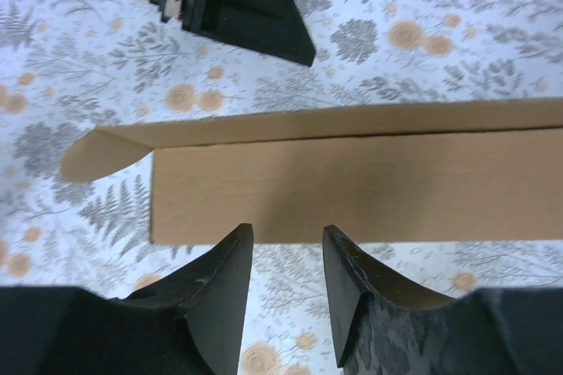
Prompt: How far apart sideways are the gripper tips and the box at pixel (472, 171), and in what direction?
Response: right: 0.100 metres

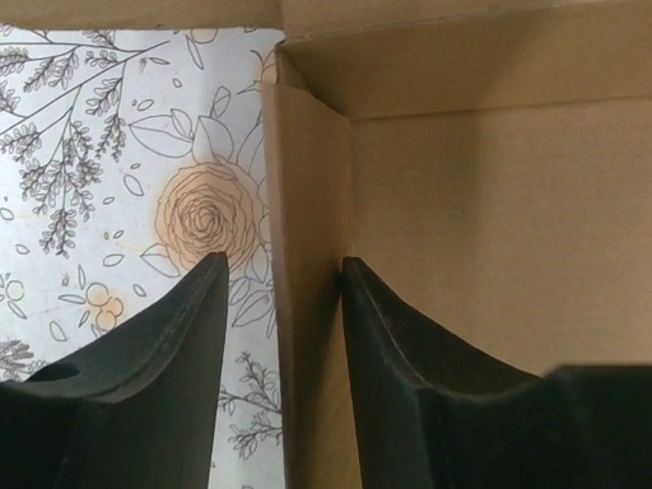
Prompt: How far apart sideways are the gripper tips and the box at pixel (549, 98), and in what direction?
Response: right: 0.073 metres

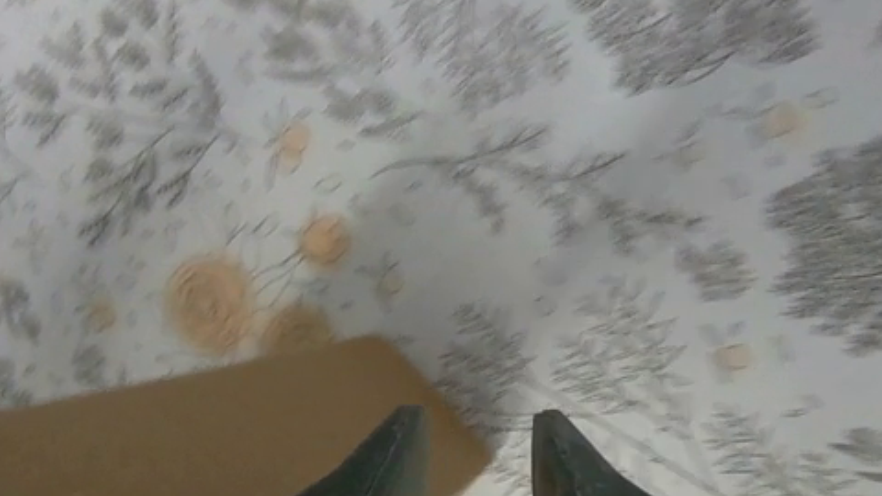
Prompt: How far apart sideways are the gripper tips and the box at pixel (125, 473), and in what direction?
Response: left: 0.064 metres

